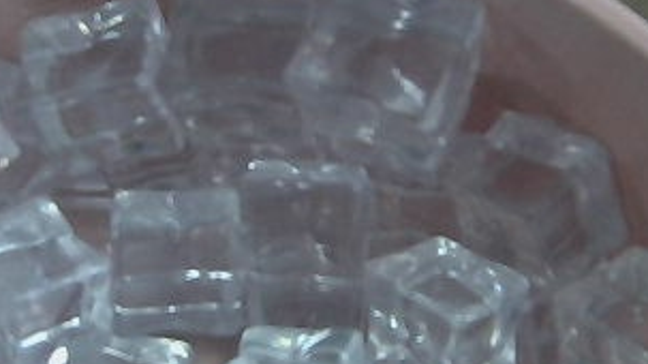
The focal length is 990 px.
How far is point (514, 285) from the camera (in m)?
0.17
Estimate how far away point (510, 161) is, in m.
0.17
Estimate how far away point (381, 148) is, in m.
0.16
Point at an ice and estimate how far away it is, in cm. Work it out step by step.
Pixel: (383, 67)
Endpoints: (301, 50), (467, 98)
Apparent span = √((467 - 301)² + (98 - 50)²) = 173 px
Physical span ≈ 2.8 cm
Distance = focal length × physical span / apparent span = 990 × 2.8 / 173 = 16.0 cm
